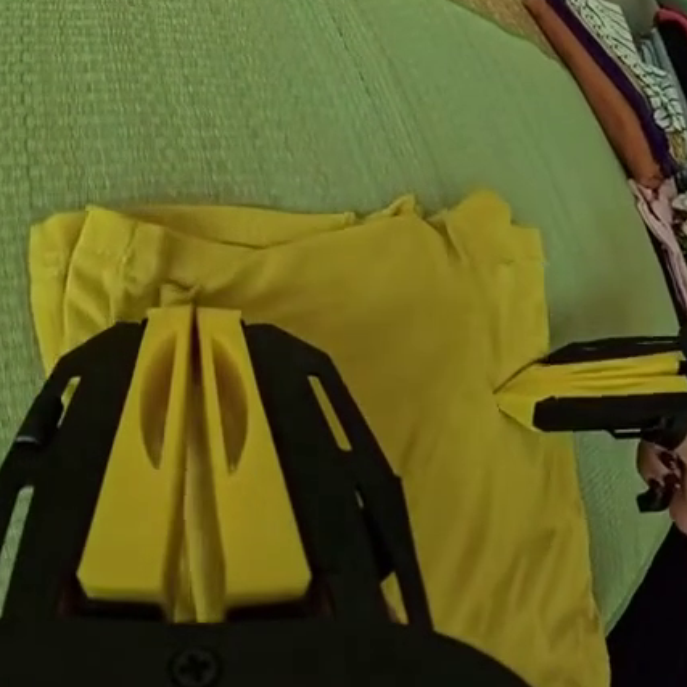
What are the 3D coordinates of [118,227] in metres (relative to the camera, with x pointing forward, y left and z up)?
(0.268, 0.145, 0.078)

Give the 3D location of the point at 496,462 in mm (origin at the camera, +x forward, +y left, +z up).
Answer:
(474, -166, -122)

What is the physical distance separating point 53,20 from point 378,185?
0.38 metres

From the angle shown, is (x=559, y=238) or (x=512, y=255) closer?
(x=512, y=255)

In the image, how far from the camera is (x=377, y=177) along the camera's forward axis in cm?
49.0

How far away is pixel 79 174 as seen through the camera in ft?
0.97

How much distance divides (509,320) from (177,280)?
15.09 inches

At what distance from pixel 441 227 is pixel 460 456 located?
23.5cm

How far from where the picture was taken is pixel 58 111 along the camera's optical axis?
29.5 centimetres

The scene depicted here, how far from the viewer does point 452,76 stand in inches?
26.98

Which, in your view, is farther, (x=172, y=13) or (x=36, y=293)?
(x=172, y=13)

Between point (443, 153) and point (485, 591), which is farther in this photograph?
point (443, 153)

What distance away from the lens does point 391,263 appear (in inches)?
17.00

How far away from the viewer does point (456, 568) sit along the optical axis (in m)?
0.42

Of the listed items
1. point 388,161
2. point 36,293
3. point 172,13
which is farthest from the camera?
point 388,161

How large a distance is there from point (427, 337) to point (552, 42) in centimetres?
136.6

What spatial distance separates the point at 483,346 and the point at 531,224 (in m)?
0.31

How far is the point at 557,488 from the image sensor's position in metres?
0.55

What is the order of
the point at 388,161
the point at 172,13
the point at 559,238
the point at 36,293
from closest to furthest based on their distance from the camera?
1. the point at 36,293
2. the point at 172,13
3. the point at 388,161
4. the point at 559,238

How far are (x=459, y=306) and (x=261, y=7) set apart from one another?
42.0 cm

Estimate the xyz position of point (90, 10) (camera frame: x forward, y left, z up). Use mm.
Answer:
(330, 226, 340)

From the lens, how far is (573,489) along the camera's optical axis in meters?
0.57

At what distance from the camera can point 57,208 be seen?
0.922 feet
